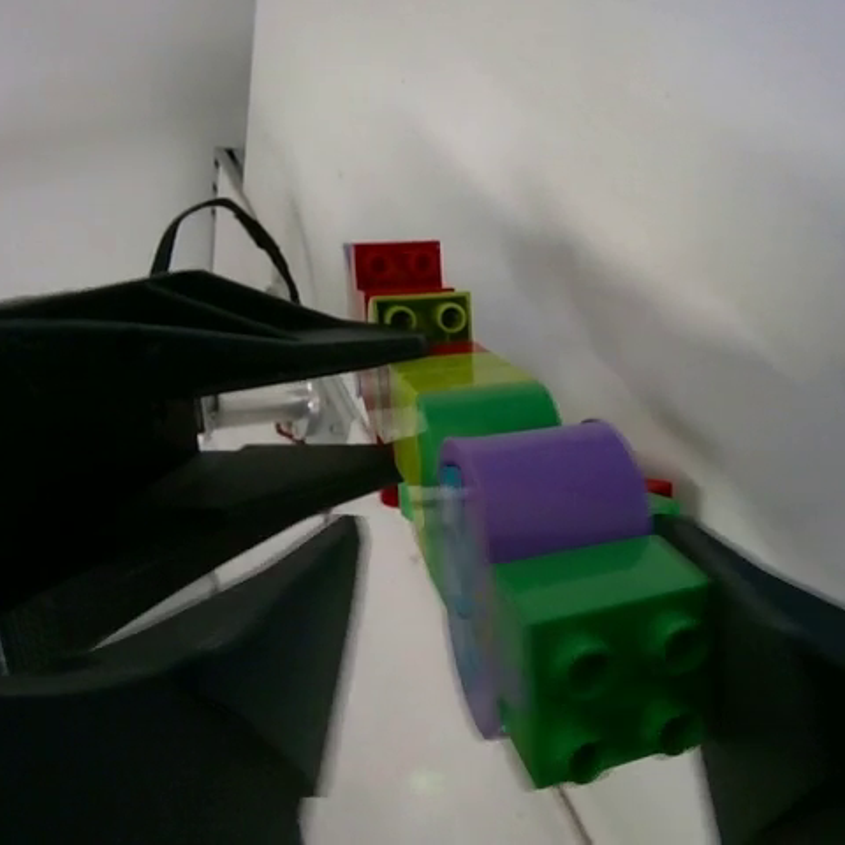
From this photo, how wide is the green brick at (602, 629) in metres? 0.033 m.
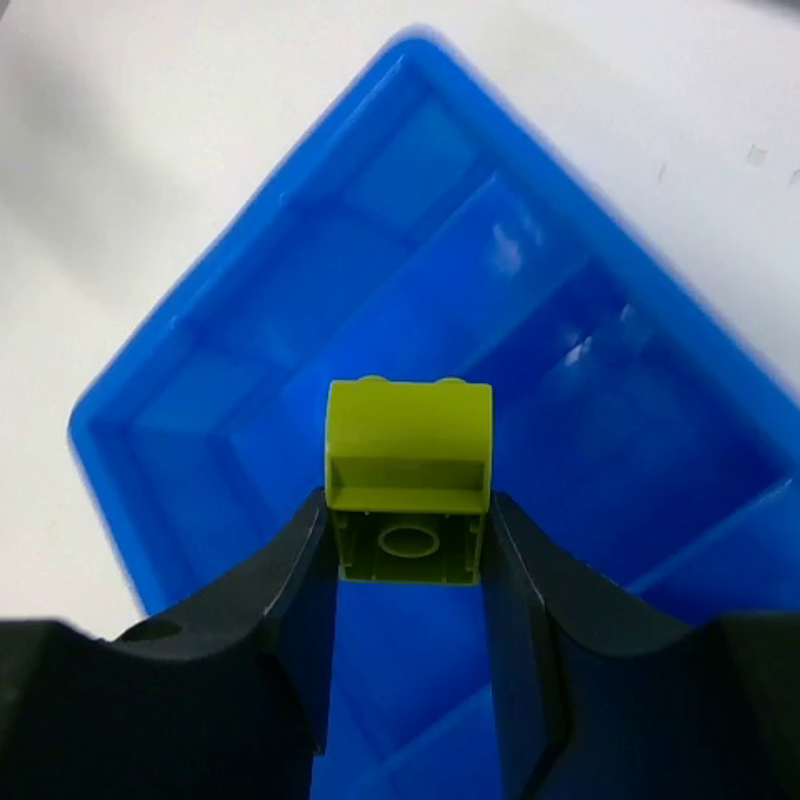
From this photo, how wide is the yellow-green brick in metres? 0.031 m.
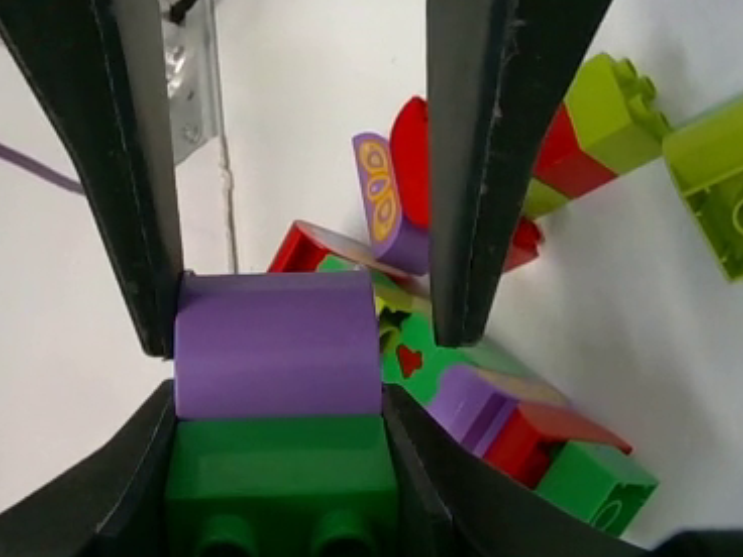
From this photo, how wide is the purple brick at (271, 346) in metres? 0.031 m.
